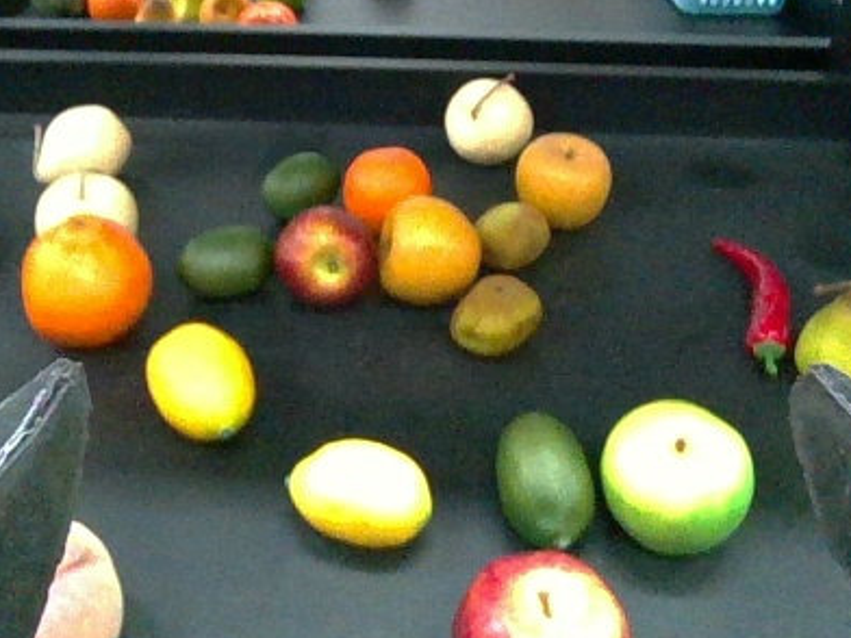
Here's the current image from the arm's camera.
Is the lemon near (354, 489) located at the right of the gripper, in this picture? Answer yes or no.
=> no
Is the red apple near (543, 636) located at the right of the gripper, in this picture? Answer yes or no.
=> yes
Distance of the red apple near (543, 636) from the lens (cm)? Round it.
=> 41
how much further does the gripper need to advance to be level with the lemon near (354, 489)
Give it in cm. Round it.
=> 28
